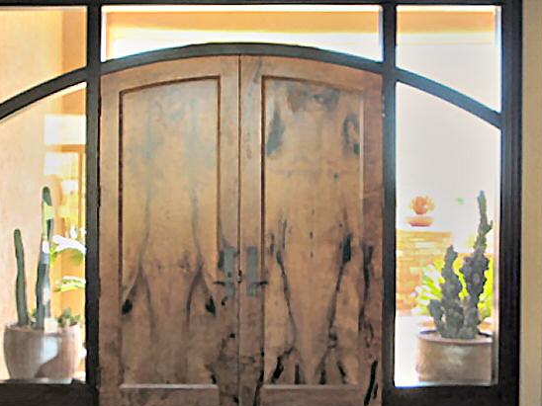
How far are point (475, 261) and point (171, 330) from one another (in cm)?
184

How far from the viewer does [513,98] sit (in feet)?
17.0

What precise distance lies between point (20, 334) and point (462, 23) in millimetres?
3176

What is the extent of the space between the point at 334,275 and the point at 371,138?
82cm

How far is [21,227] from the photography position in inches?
203

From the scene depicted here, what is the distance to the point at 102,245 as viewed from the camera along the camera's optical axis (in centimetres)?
513

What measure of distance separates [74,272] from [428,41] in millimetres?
2484

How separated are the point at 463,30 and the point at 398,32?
0.38 meters

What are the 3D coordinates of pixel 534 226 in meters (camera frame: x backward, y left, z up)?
(-5.16, -1.52, -0.14)

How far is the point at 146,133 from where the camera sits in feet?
16.9

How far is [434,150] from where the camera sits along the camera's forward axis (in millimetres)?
5214

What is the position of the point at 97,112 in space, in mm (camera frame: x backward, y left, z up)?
(-5127, 1013, 531)

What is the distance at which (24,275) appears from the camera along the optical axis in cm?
517

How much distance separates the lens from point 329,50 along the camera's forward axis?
5183mm

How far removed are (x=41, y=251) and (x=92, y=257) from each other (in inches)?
12.5

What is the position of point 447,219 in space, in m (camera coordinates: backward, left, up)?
(-5.22, -1.03, -0.10)

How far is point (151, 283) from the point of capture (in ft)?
16.9

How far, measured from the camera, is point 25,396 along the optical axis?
16.7 feet
